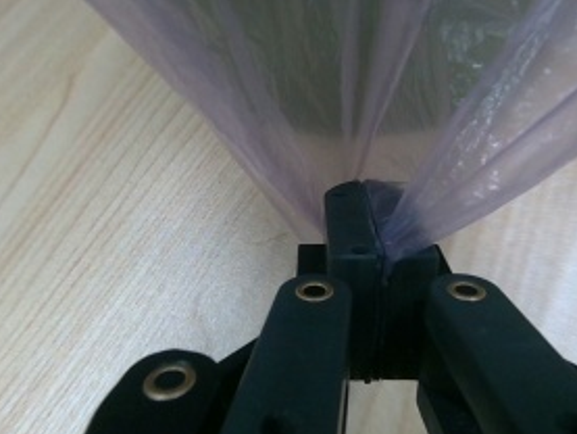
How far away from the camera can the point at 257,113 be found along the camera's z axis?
140 millimetres

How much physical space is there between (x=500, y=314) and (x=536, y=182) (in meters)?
0.061

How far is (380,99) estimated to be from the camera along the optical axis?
127 millimetres

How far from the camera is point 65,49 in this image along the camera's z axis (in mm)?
186

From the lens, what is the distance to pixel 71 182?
0.156 m

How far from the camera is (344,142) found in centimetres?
13.1

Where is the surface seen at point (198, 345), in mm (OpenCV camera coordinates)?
(-24, 35, 125)

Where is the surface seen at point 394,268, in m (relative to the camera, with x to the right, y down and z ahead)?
(0.020, 0.010, 0.083)

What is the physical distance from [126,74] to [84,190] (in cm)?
4.9

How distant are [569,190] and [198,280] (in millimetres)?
109

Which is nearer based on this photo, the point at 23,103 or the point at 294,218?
the point at 294,218

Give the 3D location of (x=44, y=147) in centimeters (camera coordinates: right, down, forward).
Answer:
(-8.5, -2.5, 16.5)

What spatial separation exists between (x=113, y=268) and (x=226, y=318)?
0.039 meters

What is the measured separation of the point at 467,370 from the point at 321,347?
2.0 centimetres

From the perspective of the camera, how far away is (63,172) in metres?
0.159

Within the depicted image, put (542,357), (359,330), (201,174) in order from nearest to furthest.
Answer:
(542,357)
(359,330)
(201,174)

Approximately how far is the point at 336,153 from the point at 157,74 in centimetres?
8.0

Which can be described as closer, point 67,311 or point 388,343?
point 388,343

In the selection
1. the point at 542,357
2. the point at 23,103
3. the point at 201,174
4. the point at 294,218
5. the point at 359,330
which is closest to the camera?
the point at 542,357

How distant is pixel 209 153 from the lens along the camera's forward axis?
15.0 centimetres

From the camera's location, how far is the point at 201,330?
126 mm

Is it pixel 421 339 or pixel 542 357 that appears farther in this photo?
pixel 421 339

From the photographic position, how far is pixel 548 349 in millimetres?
59
